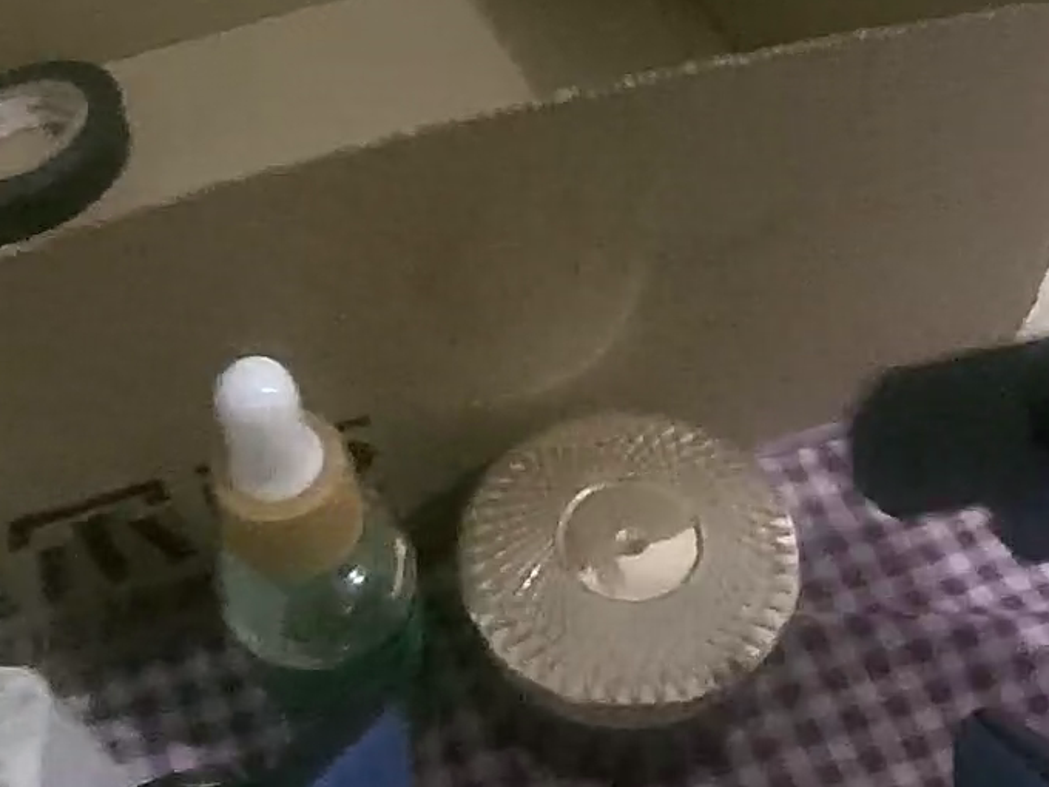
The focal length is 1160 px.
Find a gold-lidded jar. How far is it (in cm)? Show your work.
Position in the image: (624, 553)
Edge pixels: (484, 642), (778, 495)
Apparent size = sqrt((778 - 484)^2 + (642 - 495)^2) = 329 px
Physical size ≈ 5.2 cm
Distance from the camera = focal length * physical size / apparent size = 1160 * 5.2 / 329 = 18.3 cm
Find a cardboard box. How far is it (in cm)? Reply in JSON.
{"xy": [565, 37], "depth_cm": 31.7}
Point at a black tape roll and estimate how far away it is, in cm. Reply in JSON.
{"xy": [33, 142], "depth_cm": 27.0}
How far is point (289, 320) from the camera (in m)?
0.148
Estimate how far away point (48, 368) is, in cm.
13.3
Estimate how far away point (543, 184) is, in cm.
15.1
